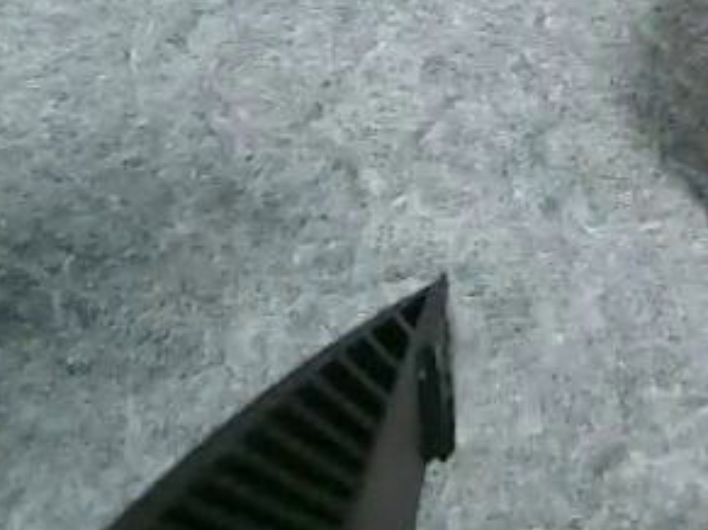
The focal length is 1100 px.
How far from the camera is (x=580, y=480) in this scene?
0.225m

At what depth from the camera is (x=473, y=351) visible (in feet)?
0.763

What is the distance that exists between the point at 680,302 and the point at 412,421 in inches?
5.50

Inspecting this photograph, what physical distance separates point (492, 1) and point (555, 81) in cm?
2.8

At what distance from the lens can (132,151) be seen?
242 mm

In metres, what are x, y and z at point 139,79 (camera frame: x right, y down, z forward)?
(-0.047, -0.041, 0.250)

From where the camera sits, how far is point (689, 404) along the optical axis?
235mm

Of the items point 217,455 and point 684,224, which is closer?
point 217,455

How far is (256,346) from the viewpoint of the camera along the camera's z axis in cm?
22.7

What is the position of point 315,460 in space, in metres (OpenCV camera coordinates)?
(-0.003, 0.018, 0.107)

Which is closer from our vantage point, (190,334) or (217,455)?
(217,455)

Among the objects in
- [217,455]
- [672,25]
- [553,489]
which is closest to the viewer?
[217,455]

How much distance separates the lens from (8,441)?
0.701 ft

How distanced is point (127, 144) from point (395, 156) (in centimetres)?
5.8

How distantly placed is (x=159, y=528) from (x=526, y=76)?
192 millimetres

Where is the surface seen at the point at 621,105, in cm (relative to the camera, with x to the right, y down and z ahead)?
(6.7, -4.0, 26.8)

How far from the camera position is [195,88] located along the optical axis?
0.822 ft

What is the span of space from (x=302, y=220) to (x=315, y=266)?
11 millimetres

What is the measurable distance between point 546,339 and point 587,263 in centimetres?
2.2

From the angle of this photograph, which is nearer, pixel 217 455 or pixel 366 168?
pixel 217 455

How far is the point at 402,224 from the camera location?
0.243m

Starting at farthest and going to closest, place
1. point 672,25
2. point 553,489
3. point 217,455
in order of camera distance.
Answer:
point 672,25, point 553,489, point 217,455

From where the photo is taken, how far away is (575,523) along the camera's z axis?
22.1cm
